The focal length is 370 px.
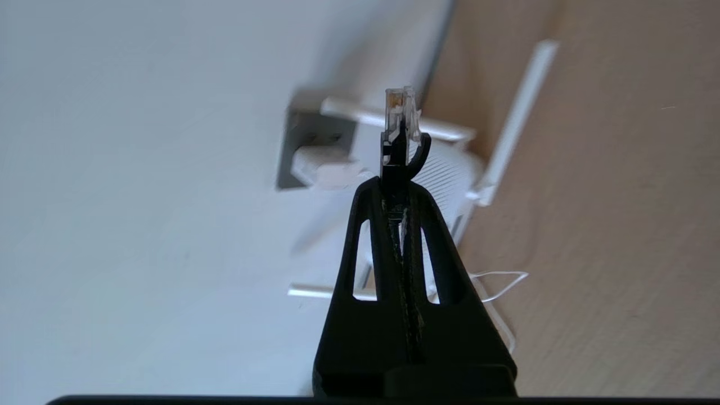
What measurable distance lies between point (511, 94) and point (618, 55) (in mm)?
95

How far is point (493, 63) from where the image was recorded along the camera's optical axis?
0.390 meters

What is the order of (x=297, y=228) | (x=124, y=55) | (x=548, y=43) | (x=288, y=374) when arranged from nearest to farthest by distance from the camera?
(x=124, y=55) < (x=548, y=43) < (x=297, y=228) < (x=288, y=374)

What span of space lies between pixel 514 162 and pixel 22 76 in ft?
1.365

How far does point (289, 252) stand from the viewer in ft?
1.500

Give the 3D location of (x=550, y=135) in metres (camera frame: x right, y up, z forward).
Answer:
(0.187, 0.069, 0.356)

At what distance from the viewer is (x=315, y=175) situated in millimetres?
371

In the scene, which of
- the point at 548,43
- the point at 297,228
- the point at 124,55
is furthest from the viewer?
the point at 297,228

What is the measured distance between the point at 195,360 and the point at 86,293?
17.3cm

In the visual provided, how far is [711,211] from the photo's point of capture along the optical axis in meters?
0.276

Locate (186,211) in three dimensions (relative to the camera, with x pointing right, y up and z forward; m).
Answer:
(-0.168, -0.004, 0.352)

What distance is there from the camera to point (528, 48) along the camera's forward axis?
0.361 meters

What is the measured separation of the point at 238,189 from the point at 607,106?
353mm

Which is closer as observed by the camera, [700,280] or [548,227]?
[700,280]

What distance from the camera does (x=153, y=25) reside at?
0.266 m

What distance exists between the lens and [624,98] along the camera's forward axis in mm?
306

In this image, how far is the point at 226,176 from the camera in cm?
35.8

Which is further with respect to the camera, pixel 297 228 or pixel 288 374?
pixel 288 374

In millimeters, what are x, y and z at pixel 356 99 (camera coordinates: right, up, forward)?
(-3, 117, 400)

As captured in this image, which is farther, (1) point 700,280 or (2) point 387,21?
(2) point 387,21

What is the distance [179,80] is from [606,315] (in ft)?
1.416

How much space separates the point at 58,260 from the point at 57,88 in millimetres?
147

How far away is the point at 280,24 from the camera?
0.316 m
